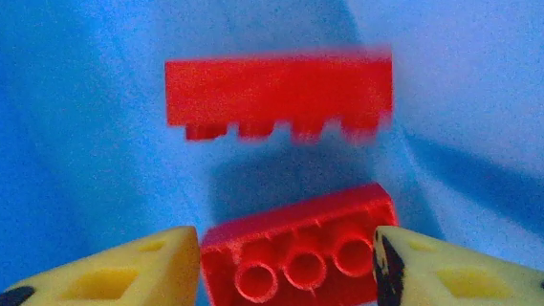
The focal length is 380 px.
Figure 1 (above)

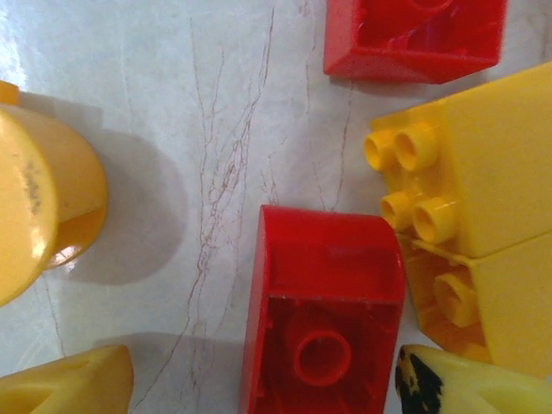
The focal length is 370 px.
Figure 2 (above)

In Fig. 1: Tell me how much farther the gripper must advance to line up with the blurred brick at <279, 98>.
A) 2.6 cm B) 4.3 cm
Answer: A
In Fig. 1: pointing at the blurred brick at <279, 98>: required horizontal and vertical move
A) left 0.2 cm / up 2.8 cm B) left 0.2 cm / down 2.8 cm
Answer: A
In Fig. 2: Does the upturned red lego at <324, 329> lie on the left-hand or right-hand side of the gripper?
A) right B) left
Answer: A
